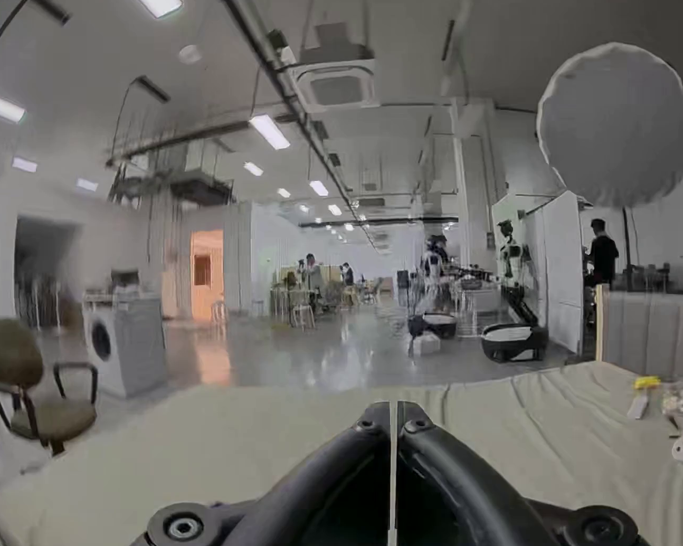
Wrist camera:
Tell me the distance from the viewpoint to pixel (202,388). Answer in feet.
4.1ft

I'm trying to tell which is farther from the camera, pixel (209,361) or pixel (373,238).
Pixel (373,238)

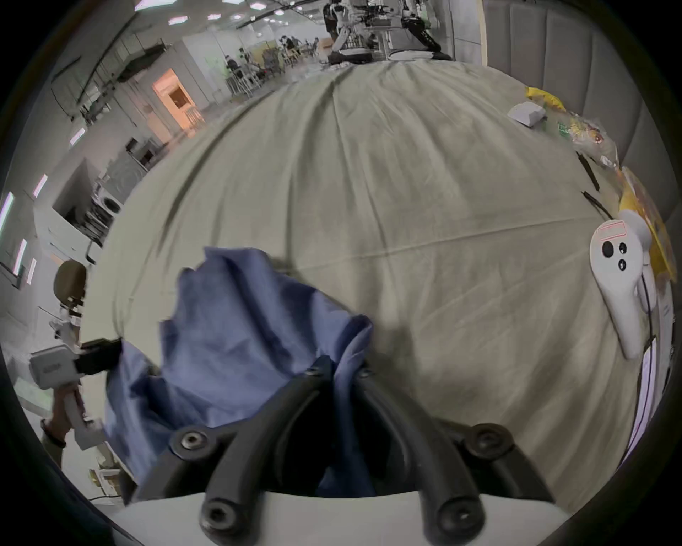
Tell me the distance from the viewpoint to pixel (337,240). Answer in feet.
0.5ft

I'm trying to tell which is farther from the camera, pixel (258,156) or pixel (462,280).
Pixel (258,156)

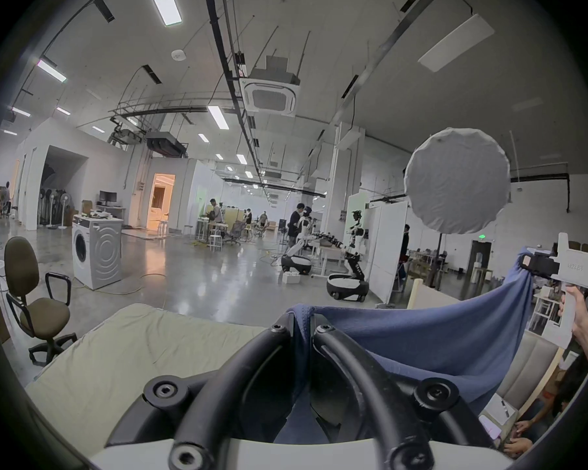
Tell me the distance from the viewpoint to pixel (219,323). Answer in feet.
3.2ft

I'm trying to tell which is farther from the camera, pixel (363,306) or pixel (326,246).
Pixel (326,246)

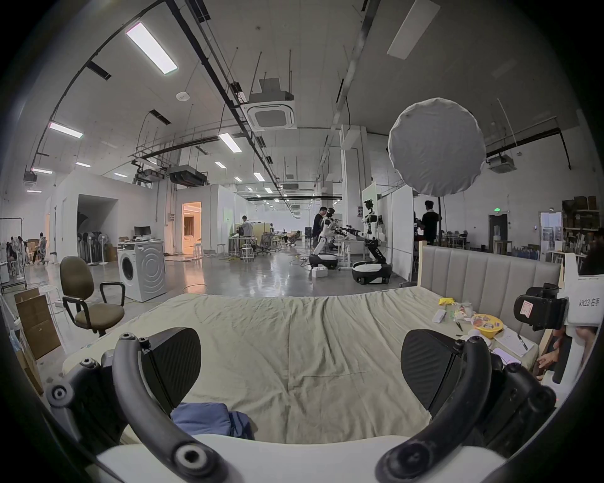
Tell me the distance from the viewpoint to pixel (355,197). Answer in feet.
19.8ft

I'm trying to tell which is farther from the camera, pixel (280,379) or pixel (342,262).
Pixel (342,262)

